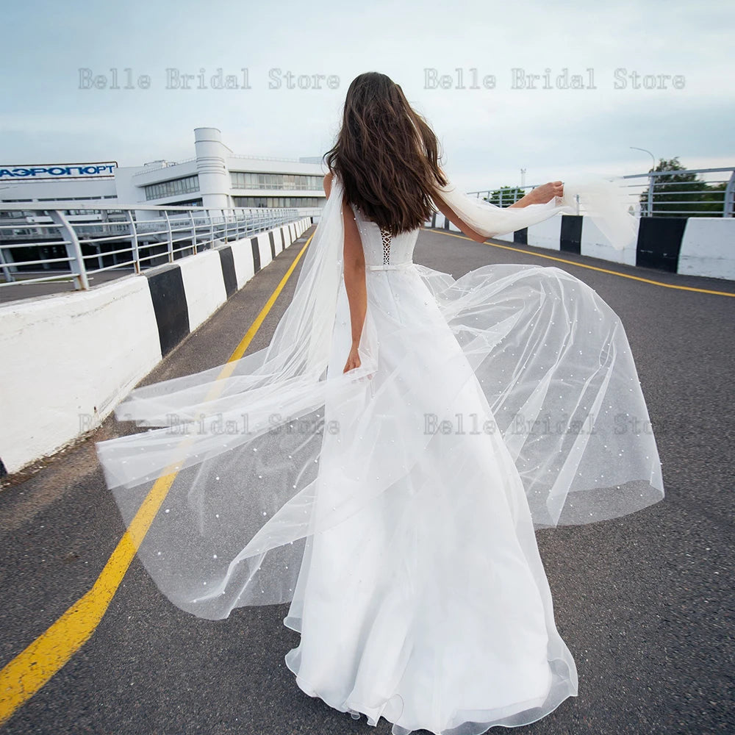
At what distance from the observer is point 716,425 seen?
373cm

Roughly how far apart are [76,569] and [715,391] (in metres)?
4.74

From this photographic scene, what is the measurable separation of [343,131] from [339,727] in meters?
2.14

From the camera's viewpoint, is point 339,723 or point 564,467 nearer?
point 339,723

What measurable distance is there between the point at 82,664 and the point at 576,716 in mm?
1836

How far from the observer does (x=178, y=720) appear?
179 cm

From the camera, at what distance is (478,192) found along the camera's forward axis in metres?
26.5

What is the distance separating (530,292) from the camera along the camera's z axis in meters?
3.02

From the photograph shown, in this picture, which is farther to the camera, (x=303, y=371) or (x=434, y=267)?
(x=434, y=267)

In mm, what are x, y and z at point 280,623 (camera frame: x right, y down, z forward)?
(-373, 1098, 2238)

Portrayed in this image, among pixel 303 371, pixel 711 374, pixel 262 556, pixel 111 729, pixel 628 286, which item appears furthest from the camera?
pixel 628 286

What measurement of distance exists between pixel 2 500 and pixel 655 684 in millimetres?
3534

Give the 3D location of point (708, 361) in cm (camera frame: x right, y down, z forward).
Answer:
(329, -6, 502)

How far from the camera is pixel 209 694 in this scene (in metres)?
1.89

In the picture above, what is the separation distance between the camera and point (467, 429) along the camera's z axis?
1981 mm

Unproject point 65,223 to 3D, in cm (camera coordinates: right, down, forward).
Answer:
(-277, -132, 478)

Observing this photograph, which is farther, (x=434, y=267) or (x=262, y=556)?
(x=434, y=267)

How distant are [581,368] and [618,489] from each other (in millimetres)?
740

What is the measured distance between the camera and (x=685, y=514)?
279 cm

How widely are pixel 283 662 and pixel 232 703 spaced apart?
24cm

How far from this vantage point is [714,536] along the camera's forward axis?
2.60 meters

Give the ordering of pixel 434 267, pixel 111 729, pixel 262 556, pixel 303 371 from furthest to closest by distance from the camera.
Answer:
pixel 434 267 > pixel 303 371 > pixel 262 556 > pixel 111 729

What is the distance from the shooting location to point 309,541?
2.11 metres
